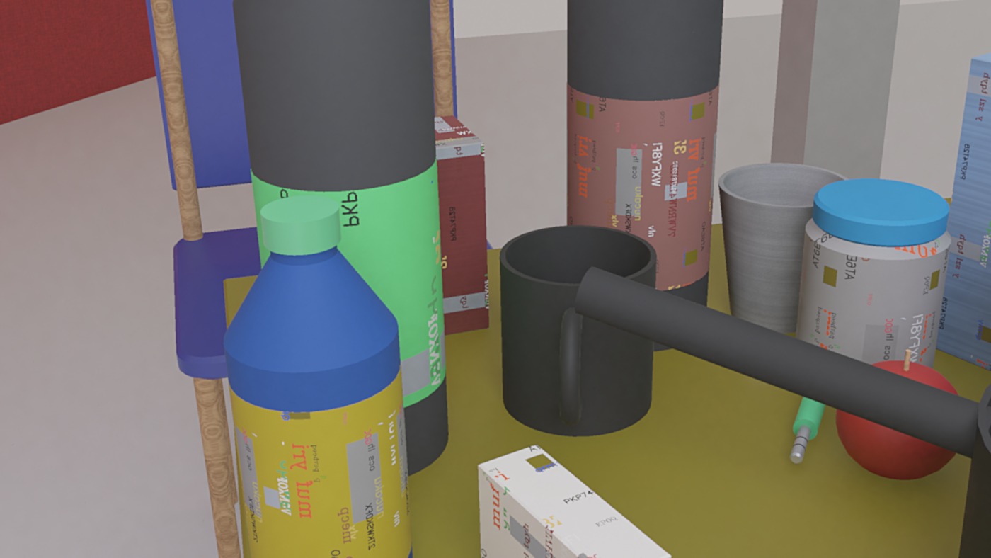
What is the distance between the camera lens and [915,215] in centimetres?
62.7

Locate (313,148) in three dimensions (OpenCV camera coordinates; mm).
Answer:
(-80, -57, 520)

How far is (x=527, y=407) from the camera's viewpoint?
2.081 feet

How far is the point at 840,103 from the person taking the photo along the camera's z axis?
91.31 inches

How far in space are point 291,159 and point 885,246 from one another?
1.032 feet

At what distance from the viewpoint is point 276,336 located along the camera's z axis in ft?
1.479

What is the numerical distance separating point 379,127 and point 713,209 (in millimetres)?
2626

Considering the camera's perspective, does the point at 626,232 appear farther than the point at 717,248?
No

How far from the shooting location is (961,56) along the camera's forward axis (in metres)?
4.495

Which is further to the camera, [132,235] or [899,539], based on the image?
[132,235]

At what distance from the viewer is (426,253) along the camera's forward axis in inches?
22.24

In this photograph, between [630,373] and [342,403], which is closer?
[342,403]

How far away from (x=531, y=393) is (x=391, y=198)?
148 mm

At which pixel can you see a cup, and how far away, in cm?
[768, 238], 70.2 cm

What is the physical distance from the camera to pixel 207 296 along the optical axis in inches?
60.73

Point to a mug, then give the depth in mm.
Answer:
(556,320), 603 mm

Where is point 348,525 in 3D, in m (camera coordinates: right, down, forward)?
(-0.059, 0.099, 0.479)

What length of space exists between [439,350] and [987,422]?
258 millimetres

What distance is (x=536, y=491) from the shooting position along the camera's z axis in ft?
1.521
